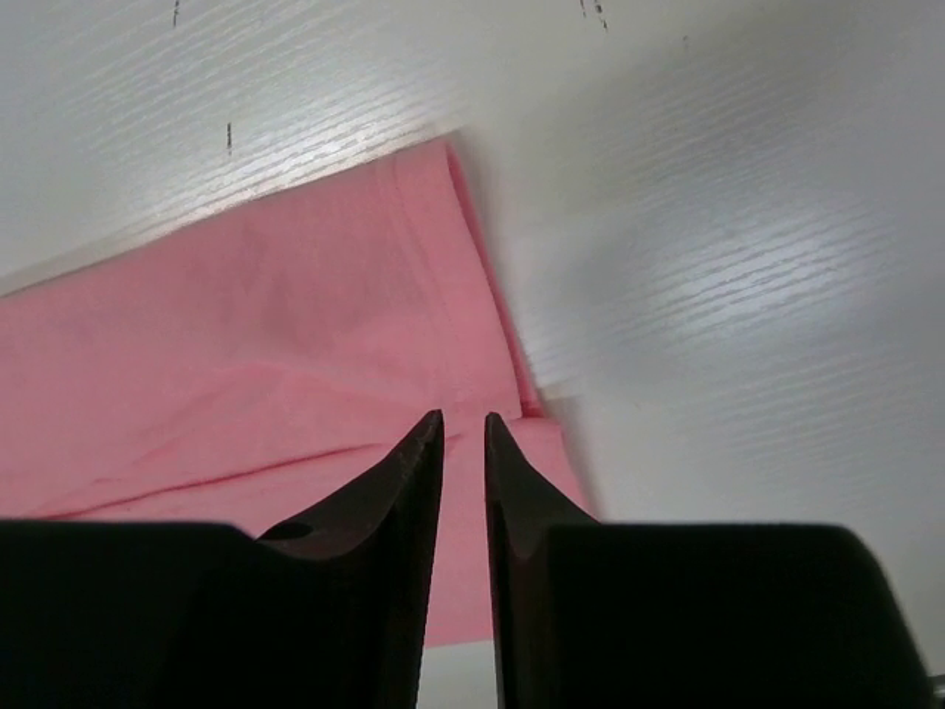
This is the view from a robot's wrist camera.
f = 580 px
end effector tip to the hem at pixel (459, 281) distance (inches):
2.6
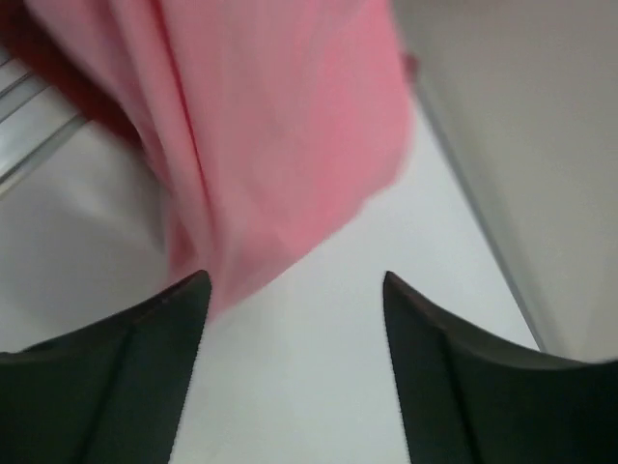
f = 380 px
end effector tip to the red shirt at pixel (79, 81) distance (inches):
6.6
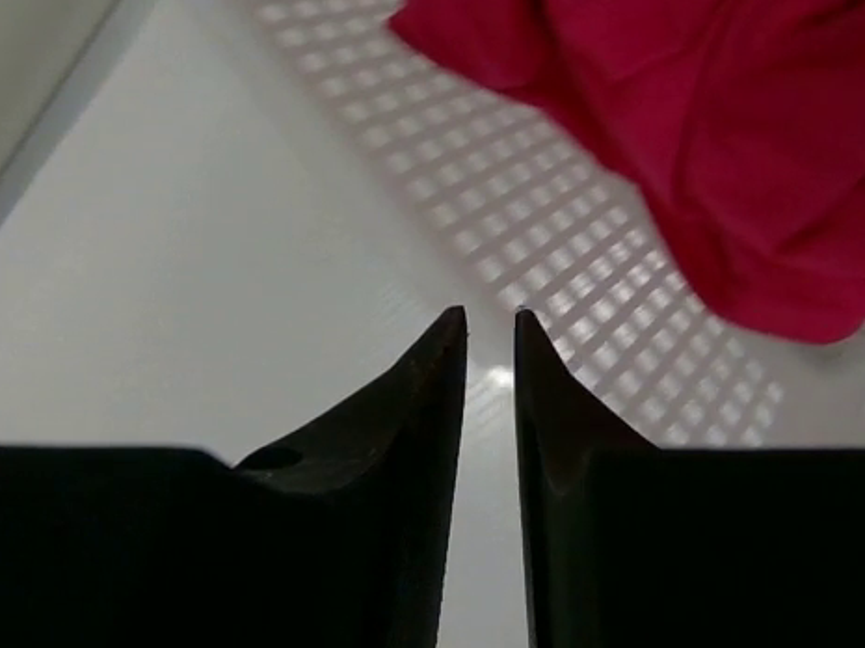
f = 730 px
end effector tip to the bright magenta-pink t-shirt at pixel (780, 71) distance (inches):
5.0
